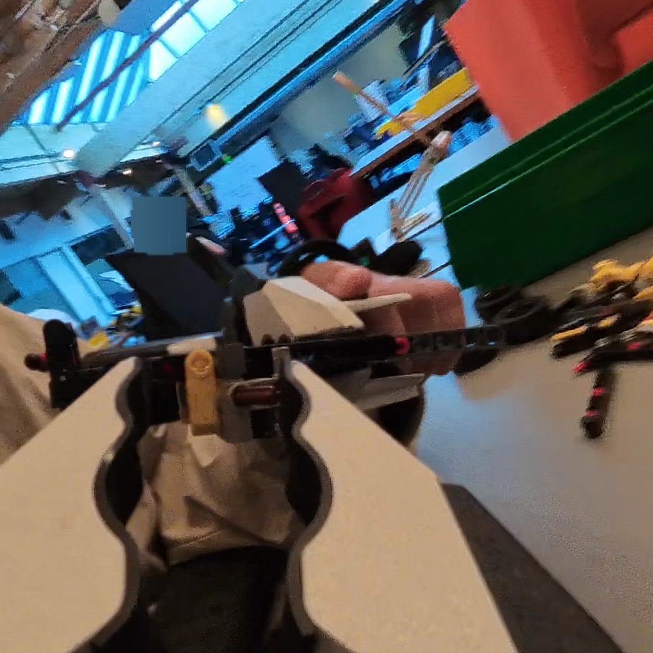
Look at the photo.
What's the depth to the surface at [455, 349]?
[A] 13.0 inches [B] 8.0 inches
B
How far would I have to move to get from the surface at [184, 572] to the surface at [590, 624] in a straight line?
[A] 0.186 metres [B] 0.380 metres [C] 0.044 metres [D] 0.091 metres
B
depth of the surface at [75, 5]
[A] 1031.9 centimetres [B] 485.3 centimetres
B
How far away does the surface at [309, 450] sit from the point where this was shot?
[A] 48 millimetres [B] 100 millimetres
B
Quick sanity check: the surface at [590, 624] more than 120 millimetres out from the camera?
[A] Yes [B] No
B
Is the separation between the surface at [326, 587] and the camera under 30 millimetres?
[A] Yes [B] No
B
